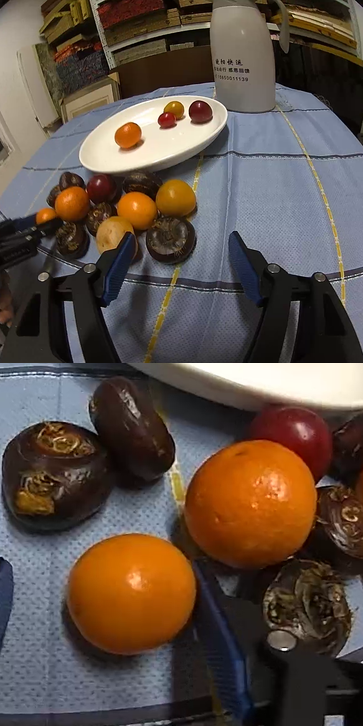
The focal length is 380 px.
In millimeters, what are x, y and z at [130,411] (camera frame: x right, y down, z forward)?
(-17, -46, 126)

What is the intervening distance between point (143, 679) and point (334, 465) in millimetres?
137

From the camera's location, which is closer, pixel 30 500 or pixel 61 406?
pixel 30 500

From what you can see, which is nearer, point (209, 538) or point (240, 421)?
point (209, 538)

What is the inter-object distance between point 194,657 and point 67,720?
0.151 ft

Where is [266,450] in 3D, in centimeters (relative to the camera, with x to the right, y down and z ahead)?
(2.9, -3.0, 12.3)

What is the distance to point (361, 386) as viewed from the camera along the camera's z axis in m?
0.219

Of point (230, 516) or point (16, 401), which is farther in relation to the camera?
point (16, 401)

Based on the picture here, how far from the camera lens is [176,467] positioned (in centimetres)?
16.5

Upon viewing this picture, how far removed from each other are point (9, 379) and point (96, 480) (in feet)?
0.302

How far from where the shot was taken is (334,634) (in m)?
0.120

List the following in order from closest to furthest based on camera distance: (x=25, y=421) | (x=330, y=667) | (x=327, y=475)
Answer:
(x=330, y=667)
(x=25, y=421)
(x=327, y=475)

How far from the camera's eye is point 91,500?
0.128 meters

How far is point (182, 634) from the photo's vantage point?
5.13 inches

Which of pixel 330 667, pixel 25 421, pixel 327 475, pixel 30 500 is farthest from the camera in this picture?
pixel 327 475

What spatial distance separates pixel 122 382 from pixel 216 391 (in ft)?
0.158

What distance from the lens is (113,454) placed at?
133mm

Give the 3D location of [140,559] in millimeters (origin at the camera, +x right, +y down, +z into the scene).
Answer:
(-11, 4, 102)

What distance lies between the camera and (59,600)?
12.4 cm

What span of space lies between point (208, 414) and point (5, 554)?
0.122 meters

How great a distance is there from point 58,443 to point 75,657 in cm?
7.5

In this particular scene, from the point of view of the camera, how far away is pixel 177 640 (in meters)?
0.129

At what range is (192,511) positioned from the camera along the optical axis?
126mm
